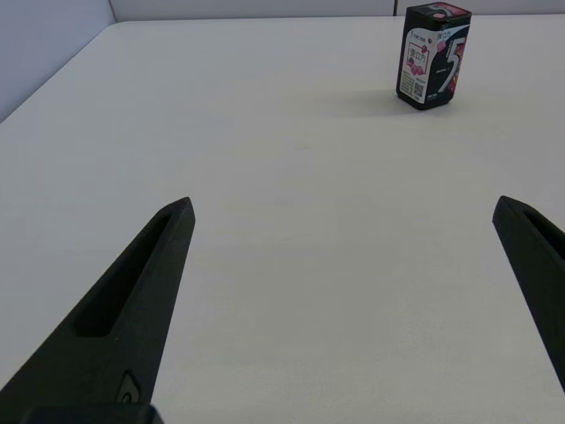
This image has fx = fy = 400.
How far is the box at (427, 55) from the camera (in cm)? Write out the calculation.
True size ≈ 5.2 cm
Edge pixels: (401, 51), (460, 61)
Size in the image = √((460 − 401)² + (61 − 51)²) = 60 px
Depth = focal length × true size ÷ size in the image = 400 × 5.2 ÷ 60 = 34.7 cm
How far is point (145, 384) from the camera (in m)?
0.08
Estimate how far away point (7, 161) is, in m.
0.31
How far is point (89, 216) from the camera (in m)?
0.26
